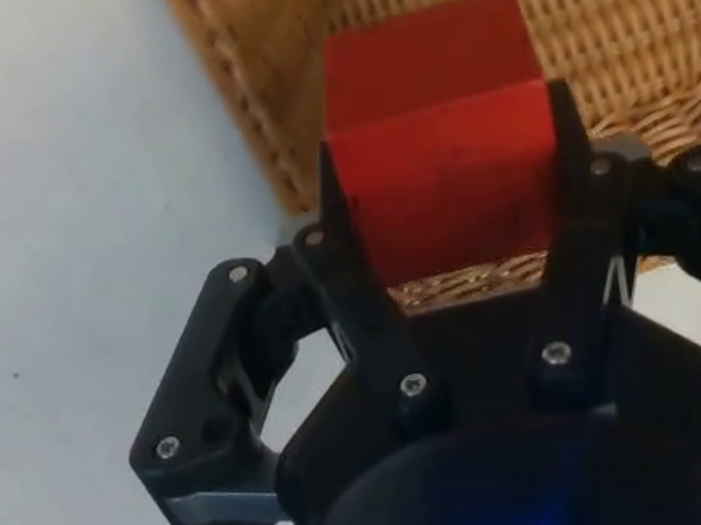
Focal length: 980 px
sensor-to-surface at (79, 31) distance (inches): 14.4
closest between the surface at (20, 256) and the surface at (642, 4): surface at (642, 4)
far object the surface at (248, 57) vs the surface at (210, 111): surface at (210, 111)
the surface at (66, 144) camera distance (inches): 15.6
measured distance the surface at (210, 111) to the surface at (20, 256) (inches): 4.5
